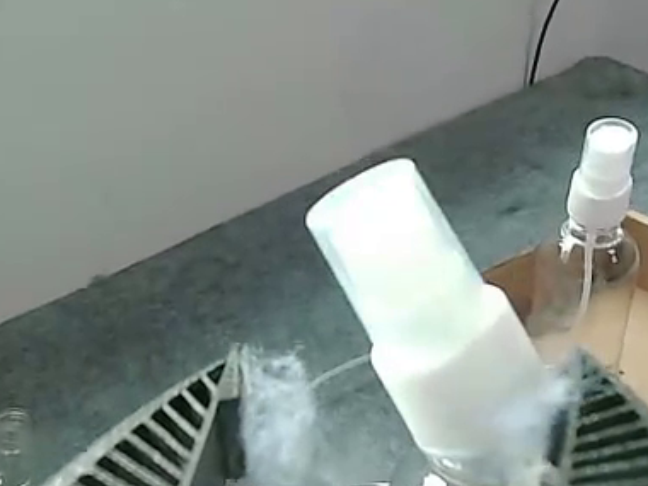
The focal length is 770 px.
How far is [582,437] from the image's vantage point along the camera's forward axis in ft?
0.34

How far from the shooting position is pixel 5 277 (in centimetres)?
45.3

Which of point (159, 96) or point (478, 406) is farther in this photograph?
point (159, 96)

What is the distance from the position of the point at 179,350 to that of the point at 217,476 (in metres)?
0.32

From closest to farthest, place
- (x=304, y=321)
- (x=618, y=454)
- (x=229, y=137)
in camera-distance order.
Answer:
(x=618, y=454) < (x=304, y=321) < (x=229, y=137)

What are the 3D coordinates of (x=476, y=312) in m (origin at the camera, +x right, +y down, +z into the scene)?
(0.021, 0.010, 0.106)

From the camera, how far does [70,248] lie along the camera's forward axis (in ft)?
1.54

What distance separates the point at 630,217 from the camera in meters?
0.43

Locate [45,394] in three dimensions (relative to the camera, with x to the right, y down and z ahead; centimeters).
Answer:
(-15.1, 8.2, 40.8)

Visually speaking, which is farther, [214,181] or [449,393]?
[214,181]

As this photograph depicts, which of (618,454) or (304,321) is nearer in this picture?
(618,454)

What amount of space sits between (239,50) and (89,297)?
0.18m

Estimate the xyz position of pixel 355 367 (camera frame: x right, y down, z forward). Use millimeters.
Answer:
(17, 66, 406)

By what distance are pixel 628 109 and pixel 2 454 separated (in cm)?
51.4

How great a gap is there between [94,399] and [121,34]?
0.20 m

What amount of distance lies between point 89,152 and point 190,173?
0.07 meters

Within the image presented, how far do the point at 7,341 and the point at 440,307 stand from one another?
15.86 inches

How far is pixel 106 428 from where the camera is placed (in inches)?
15.10

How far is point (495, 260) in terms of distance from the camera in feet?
1.55

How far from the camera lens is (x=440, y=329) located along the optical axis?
0.338 feet

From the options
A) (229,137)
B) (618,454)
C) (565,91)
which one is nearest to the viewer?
(618,454)

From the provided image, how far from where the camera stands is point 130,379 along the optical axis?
412 millimetres

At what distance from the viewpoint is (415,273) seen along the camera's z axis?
10.5 centimetres
